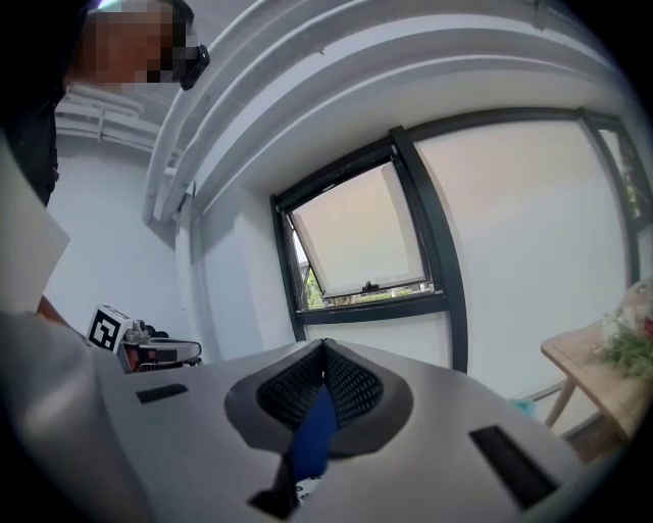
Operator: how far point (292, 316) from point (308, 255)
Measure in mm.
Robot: Around 451 millimetres, point to point.
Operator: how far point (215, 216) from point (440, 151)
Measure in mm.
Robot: Around 1431 millimetres, point to point.
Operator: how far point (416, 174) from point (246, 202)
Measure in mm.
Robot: Around 930 millimetres, point to point.
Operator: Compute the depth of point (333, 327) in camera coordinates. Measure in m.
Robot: Depth: 0.893 metres.
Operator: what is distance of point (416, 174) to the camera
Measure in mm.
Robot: Roughly 588 millimetres from the viewpoint.
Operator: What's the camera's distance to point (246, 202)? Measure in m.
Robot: It's 0.837 metres away.
